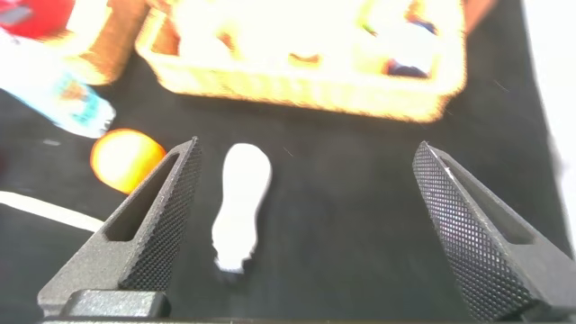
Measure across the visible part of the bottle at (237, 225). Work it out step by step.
Real size ≈ 14.5 cm
Edge pixels: (229, 272), (251, 145)
Apparent size = √((251 - 229)² + (272 - 145)²) = 129 px
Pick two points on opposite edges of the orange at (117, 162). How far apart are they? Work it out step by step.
Real size ≈ 7.0 cm
Edge pixels: (101, 180), (144, 134)
Apparent size = √((144 - 101)² + (180 - 134)²) = 63 px
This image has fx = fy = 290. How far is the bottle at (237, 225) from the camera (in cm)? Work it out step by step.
Depth = focal length × real size / apparent size = 290 × 14.5 / 129 = 32.6 cm
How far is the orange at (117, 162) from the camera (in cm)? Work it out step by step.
Depth = focal length × real size / apparent size = 290 × 7.0 / 63 = 32.2 cm
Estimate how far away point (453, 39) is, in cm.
35.3
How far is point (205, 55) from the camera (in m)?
0.386
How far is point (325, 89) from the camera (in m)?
0.363
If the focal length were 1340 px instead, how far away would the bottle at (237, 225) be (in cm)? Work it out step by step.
Depth = focal length × real size / apparent size = 1340 × 14.5 / 129 = 150.6 cm
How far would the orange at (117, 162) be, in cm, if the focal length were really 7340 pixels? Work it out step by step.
Depth = focal length × real size / apparent size = 7340 × 7.0 / 63 = 815.6 cm
